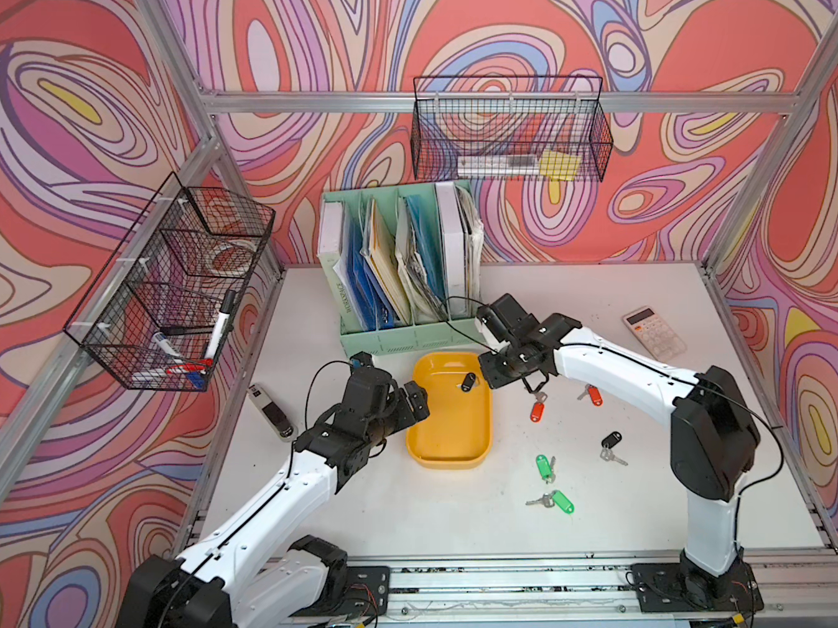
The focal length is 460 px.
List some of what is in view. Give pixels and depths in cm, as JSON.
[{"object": "key with long green tag", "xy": [546, 467], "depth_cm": 88.7}, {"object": "key with green square-ish tag", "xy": [556, 498], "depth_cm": 84.8}, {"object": "green file organizer rack", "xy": [401, 263], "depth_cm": 92.6}, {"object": "pink calculator", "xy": [648, 323], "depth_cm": 108.8}]
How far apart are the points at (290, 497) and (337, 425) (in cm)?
13.7
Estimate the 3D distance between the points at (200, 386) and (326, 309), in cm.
33.6
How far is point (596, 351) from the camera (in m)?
0.594
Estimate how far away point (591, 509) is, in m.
0.841
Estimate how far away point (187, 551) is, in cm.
43.9
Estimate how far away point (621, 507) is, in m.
0.845
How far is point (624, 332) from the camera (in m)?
1.084
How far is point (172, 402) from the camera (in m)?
0.855
